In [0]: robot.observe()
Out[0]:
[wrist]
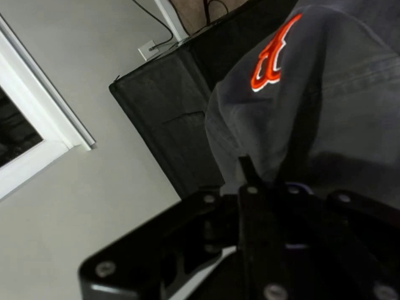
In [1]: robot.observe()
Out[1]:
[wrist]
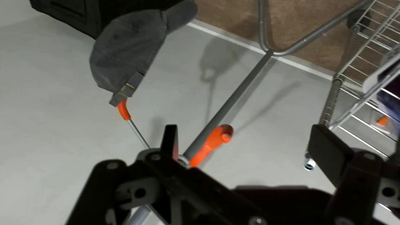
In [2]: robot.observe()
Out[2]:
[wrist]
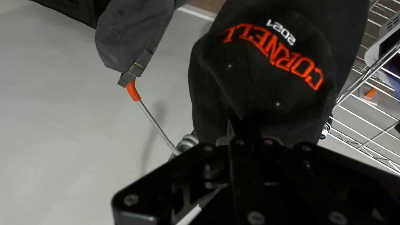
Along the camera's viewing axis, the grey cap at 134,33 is 0.4 meters out.
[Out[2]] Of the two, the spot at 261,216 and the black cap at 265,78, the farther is the black cap at 265,78.
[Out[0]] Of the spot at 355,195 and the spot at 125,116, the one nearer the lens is the spot at 355,195.
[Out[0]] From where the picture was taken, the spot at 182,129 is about 1.1 meters away.
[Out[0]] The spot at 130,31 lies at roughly 1.5 meters from the camera.
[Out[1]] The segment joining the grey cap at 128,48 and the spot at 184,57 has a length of 0.8 meters.
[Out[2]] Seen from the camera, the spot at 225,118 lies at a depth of 0.2 meters.
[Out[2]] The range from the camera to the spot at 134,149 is 0.7 meters.
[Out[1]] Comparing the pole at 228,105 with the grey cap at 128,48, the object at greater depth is the pole.
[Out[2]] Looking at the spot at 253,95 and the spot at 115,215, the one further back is the spot at 253,95.
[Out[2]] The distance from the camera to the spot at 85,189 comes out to 0.6 meters.
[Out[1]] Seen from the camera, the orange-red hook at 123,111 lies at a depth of 0.5 meters.
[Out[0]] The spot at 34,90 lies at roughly 1.2 meters from the camera.
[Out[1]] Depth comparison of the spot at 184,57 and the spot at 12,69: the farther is the spot at 184,57.
